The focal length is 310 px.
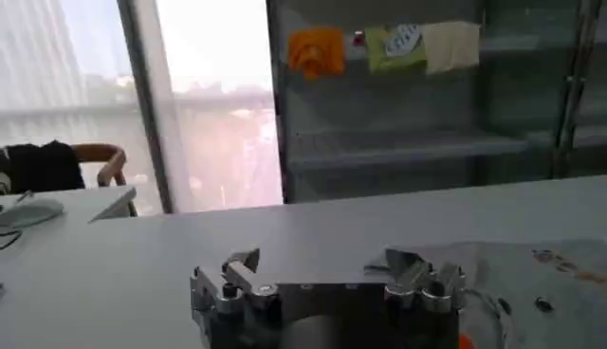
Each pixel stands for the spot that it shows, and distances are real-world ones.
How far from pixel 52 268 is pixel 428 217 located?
1.826ft

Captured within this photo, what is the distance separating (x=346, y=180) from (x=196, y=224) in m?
1.071

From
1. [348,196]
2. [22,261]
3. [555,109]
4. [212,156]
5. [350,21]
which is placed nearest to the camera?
[22,261]

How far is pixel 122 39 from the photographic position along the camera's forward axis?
61.30 inches

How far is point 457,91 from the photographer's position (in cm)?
145.9

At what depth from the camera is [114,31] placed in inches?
60.88

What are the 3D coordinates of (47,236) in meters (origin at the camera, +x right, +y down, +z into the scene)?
(-0.437, 0.099, 0.528)

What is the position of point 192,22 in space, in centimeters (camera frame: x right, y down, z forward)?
(-54.7, -76.0, 151.3)

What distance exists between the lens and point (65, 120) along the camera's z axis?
1.670 metres

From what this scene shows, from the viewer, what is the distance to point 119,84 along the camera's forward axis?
1621mm

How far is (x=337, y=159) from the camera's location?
1.114 meters

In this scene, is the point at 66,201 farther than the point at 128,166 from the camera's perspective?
No

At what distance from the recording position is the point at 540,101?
1108 mm

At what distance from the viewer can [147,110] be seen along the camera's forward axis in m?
1.628

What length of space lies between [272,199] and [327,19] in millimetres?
958

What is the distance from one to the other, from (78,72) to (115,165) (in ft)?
2.243

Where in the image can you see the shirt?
(541, 285)

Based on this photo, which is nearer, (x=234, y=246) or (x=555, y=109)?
(x=234, y=246)
